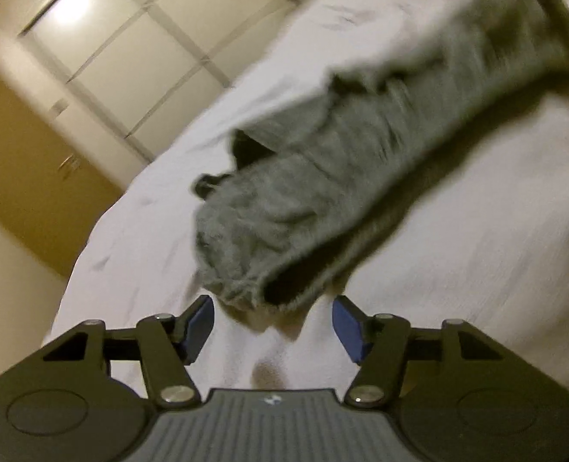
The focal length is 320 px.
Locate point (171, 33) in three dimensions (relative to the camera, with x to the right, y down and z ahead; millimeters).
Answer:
(-732, -1294, 1732)

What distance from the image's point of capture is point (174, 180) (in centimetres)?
63.2

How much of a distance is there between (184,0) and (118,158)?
46.01 inches

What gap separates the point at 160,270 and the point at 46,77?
1.972 m

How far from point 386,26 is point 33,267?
2.256m

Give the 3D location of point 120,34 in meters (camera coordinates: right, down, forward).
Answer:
(-1.052, -1.264, 1.588)

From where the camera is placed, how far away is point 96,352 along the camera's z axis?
0.069 meters

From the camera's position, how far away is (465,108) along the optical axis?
16.7 centimetres

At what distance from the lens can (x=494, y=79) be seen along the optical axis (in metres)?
0.162

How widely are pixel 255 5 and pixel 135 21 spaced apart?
851 millimetres

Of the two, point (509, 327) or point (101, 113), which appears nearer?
point (509, 327)

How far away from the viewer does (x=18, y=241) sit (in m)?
1.599

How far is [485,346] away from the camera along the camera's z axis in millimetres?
72

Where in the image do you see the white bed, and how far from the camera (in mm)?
(474, 273), 130 mm

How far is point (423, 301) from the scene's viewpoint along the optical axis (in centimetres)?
14.1

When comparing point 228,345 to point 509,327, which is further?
point 228,345

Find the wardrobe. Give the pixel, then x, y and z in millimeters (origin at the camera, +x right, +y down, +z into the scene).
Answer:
(128,43), at (-998, -1204, 1635)

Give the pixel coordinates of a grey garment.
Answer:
[348, 165]

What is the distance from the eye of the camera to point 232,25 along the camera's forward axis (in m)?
1.868

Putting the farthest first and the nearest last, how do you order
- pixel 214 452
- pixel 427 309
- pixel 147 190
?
pixel 147 190 → pixel 427 309 → pixel 214 452
